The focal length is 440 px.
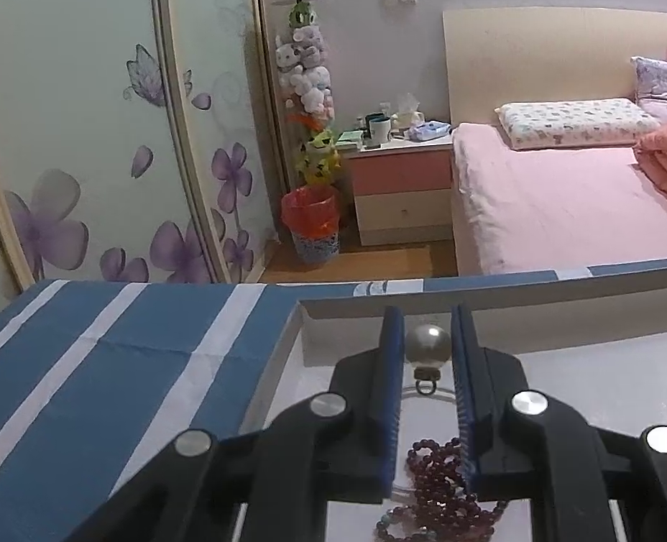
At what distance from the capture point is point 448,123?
6.472ft

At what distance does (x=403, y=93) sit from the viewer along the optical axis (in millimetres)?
1960

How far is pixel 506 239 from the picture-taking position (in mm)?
988

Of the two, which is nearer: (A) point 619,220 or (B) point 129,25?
(A) point 619,220

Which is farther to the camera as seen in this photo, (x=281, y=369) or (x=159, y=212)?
(x=159, y=212)

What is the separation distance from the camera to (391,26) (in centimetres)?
182.3

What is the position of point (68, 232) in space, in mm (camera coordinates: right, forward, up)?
(-644, 922, 66)

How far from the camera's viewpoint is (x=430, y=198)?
1832 millimetres

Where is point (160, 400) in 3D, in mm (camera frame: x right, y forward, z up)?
(-114, 263, -84)

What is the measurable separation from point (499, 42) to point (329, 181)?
1.02 m

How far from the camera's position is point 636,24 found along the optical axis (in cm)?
146.9

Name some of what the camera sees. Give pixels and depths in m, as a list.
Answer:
- pearl pendant (428, 346): 0.117 m

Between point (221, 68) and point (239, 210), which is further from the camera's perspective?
point (239, 210)

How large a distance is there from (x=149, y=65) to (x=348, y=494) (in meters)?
1.43

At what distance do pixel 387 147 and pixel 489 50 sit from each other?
0.67 meters

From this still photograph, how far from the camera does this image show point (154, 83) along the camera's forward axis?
4.024 ft

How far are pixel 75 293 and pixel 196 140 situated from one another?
3.835 ft

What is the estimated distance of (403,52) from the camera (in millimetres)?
1872
